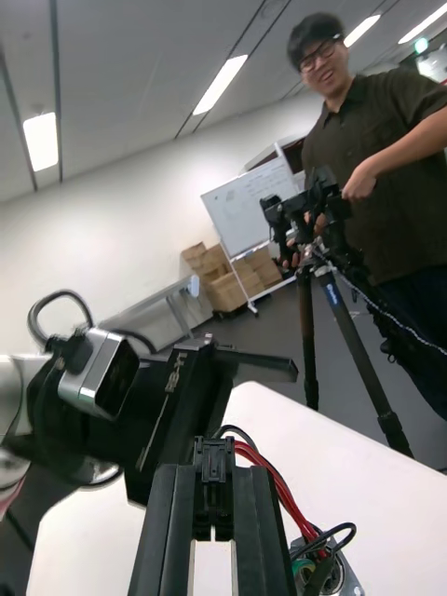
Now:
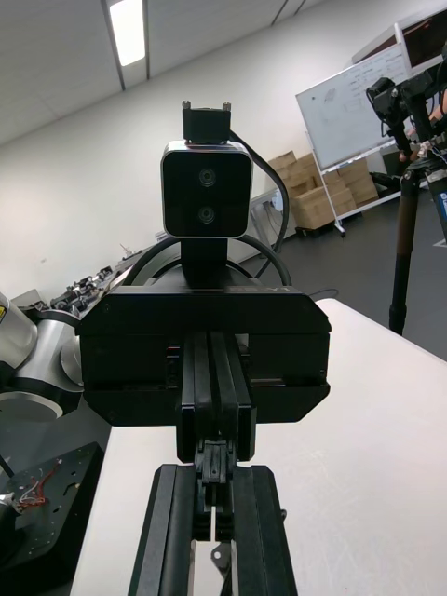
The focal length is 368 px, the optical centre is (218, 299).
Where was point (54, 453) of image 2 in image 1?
out of view
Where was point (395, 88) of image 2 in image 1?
[280, 204]
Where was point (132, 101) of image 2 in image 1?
[45, 200]
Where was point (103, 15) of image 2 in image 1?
[17, 130]
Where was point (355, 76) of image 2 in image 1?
[249, 181]
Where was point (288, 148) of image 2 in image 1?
[198, 240]
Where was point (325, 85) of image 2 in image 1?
[225, 187]
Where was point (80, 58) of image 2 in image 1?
out of view
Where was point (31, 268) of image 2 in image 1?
out of view
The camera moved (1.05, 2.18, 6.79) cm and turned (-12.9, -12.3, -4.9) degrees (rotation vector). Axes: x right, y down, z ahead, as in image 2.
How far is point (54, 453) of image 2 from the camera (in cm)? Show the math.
In image 1: out of view, so can't triangulate
Depth by eye: about 256.2 cm
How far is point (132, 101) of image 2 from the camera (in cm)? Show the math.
In image 1: (45, 200)
Lens distortion: small
Without the rotation = (45, 200) rotated by (12.9, 12.3, 4.9) degrees = (135, 103)
Parallax in x = 135 - 132 = 3 px, too small to triangulate
Depth by eye: about 460.5 cm
